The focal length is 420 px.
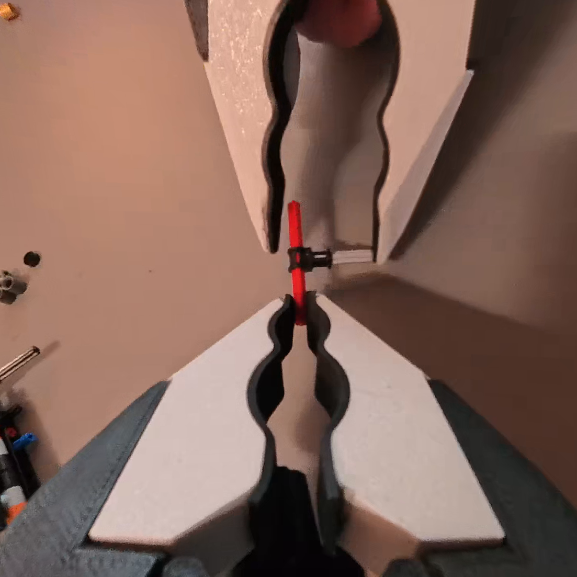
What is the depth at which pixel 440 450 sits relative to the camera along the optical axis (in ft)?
0.241

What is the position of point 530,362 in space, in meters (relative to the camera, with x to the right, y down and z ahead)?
(0.087, 0.028, 0.145)

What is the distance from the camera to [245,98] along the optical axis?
0.142 meters

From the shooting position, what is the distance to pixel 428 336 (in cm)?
15.8

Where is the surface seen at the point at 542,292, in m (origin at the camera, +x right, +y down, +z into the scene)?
(0.093, 0.003, 0.152)

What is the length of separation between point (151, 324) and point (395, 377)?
13.5cm

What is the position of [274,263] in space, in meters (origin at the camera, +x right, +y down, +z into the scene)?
(-0.005, -0.009, 0.188)

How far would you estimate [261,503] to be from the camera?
66 mm

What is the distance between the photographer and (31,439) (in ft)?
0.622

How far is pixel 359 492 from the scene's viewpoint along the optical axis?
0.066m

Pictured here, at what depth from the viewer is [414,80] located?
0.128m

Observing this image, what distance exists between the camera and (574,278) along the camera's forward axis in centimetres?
15.0

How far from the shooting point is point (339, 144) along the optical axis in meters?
0.198
